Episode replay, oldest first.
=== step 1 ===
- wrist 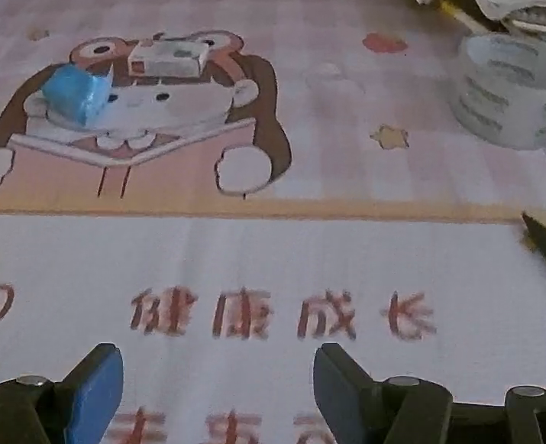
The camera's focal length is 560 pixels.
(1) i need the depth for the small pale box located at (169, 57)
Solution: 39.2 centimetres
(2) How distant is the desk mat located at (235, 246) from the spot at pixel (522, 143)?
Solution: 19.8 centimetres
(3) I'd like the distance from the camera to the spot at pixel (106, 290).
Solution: 25.6 centimetres
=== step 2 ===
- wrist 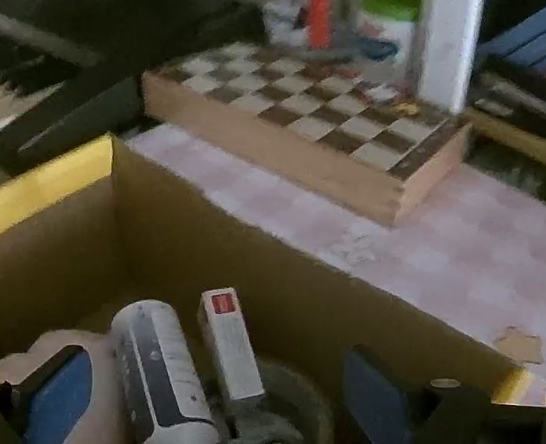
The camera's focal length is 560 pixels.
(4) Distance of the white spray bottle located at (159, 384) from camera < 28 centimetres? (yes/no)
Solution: Yes
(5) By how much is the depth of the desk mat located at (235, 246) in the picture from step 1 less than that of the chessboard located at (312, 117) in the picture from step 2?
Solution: 19.3 centimetres
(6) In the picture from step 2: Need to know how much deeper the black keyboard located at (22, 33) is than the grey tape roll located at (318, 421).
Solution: 41.6 centimetres
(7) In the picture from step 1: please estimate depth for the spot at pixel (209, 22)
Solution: 46.7 centimetres
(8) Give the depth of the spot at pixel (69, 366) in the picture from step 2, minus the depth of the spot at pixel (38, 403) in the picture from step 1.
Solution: 2.3 centimetres
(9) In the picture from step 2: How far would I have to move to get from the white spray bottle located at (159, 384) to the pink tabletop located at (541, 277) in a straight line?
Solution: 30.8 centimetres
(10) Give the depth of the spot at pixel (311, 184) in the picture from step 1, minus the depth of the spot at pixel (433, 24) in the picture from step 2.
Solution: -16.7 centimetres
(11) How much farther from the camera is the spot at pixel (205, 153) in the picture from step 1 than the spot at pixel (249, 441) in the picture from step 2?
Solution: 9.5 centimetres
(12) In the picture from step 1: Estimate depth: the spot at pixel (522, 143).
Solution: 33.9 centimetres
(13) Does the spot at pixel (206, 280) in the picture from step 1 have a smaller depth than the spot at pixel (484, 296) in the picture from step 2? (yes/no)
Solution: Yes
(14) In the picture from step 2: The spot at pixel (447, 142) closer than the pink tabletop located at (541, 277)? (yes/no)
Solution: No
